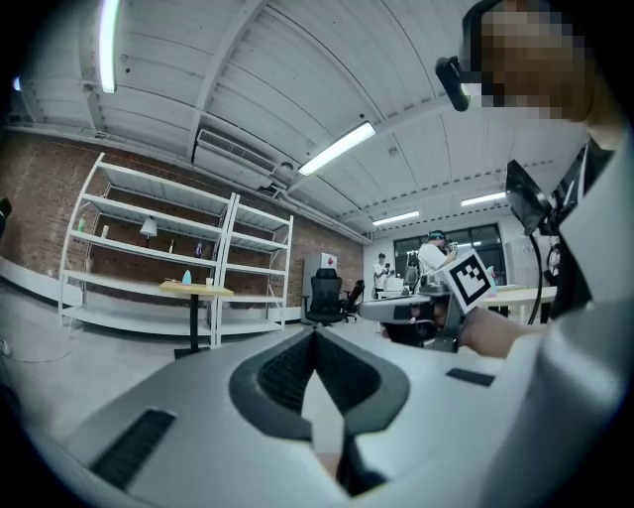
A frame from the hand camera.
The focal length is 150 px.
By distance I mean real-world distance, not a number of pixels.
The distance of the spot at (207, 227) from the spot at (292, 253) is about 192 cm.
The distance of the spot at (235, 171) from the spot at (387, 308) is about 282 cm.
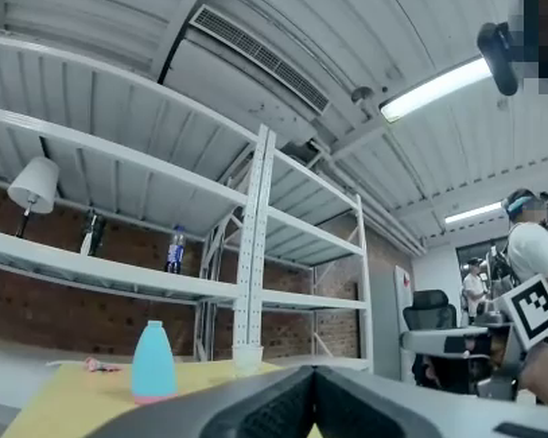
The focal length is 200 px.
The distance of the spot at (467, 244) from the spot at (282, 161) is about 499 cm.
The distance of the spot at (370, 174) from the spot at (150, 214) is about 269 cm.
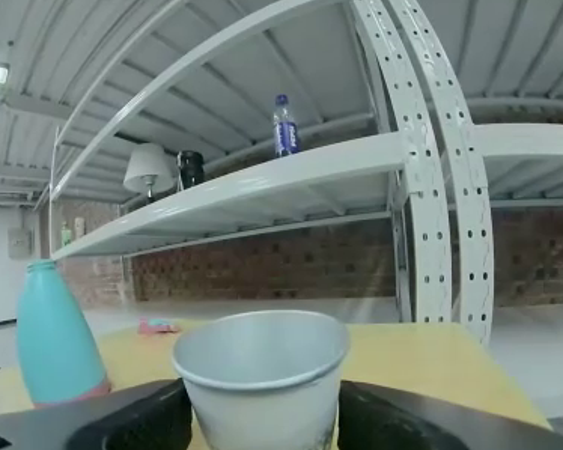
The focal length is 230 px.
The distance of the spot at (395, 181) from the spot at (149, 110) is about 84 cm.
The distance of the spot at (252, 352) from the spot at (225, 152) is about 123 cm.
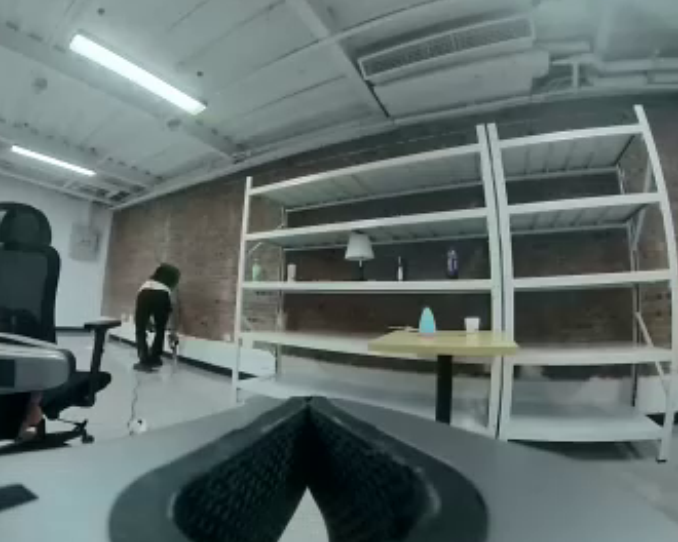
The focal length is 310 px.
The distance of the spot at (214, 403) from the spot at (395, 27) is about 334 cm.
The distance of the spot at (214, 159) from the spot at (148, 42) is about 215 cm.
